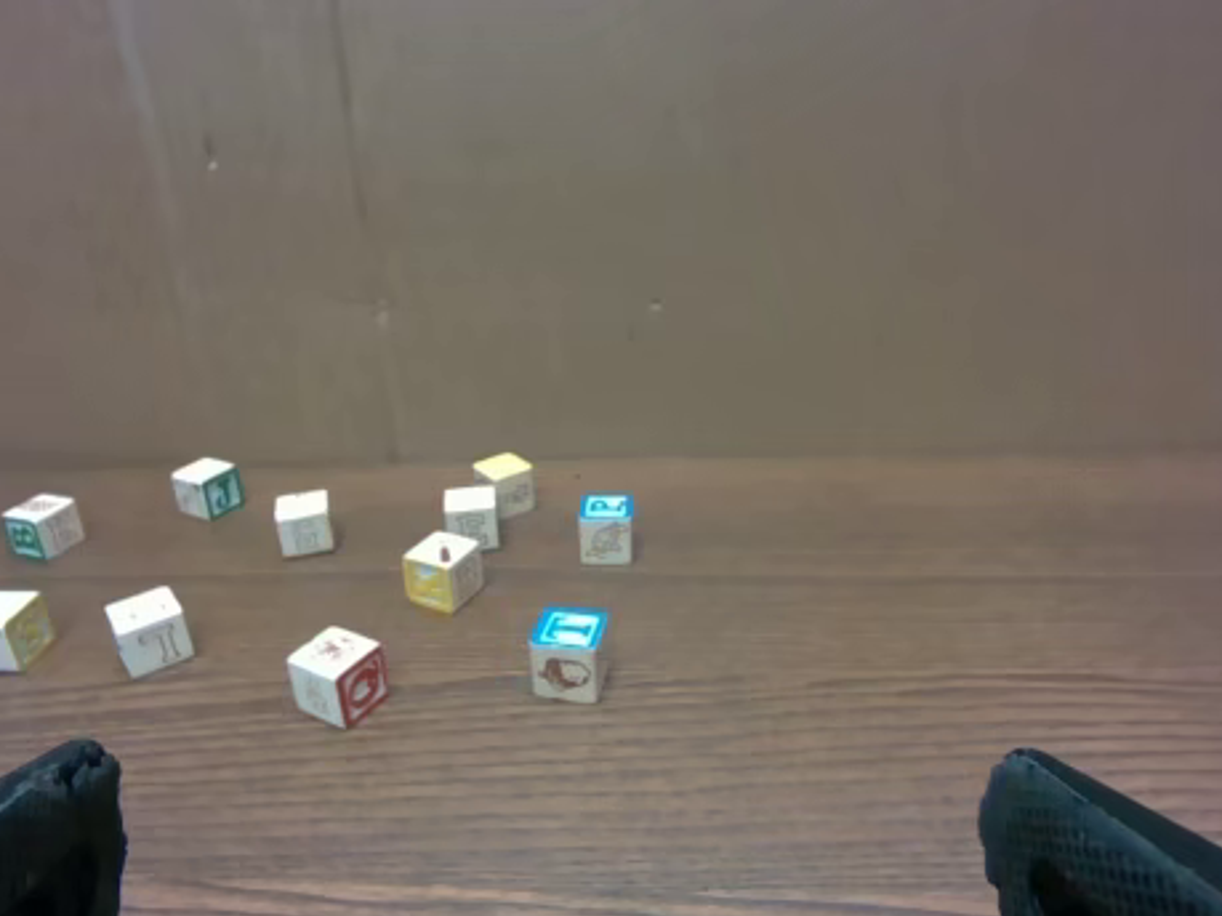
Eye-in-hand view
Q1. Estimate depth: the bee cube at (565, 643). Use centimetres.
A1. 38.4

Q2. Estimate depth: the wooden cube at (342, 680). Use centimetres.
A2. 37.4

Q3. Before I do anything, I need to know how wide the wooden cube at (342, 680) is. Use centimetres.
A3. 4.6

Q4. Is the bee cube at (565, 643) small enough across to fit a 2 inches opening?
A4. Yes.

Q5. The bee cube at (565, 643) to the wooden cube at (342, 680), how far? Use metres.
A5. 0.098

